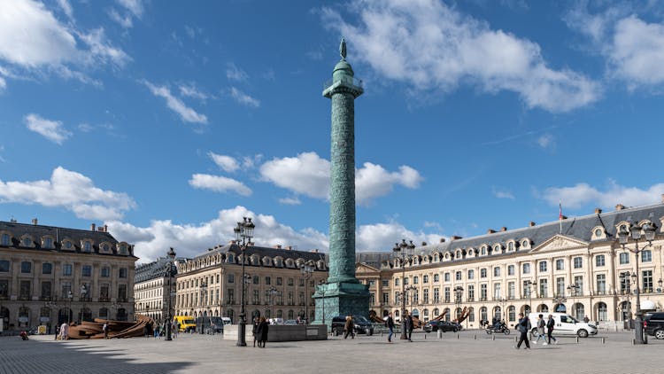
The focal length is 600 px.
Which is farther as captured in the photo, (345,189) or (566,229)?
(566,229)

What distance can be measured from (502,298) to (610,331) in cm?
2920

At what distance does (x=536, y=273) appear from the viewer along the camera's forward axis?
71.2 m

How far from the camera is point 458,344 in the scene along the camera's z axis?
93.3 ft

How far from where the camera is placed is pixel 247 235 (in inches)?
1098

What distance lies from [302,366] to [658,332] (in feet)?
73.9

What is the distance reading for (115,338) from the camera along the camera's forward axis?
38.2 metres

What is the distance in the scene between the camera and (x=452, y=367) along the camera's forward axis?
1595 cm

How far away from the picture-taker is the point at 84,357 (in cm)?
2077

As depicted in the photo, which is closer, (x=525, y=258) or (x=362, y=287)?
(x=362, y=287)

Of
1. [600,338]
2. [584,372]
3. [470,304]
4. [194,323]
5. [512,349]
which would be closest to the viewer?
[584,372]

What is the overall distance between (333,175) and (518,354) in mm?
27922

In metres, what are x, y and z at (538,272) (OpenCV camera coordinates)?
(24.30, 10.04, 71.12)

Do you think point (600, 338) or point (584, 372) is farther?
point (600, 338)

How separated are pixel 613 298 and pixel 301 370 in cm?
5587

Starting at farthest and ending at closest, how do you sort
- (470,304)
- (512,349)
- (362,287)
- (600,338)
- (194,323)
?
(470,304)
(194,323)
(362,287)
(600,338)
(512,349)

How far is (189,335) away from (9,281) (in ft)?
110

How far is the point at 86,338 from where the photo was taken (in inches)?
1505

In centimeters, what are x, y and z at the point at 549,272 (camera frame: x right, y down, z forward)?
(2508, 986, 6981)

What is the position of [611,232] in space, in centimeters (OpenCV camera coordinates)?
(2966, 484, 6425)

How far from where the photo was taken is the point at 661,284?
58.6m

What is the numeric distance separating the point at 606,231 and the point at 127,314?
57283 mm

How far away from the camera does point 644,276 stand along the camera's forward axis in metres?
60.6
